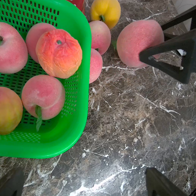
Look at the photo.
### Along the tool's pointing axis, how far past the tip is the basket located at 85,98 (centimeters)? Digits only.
12.6

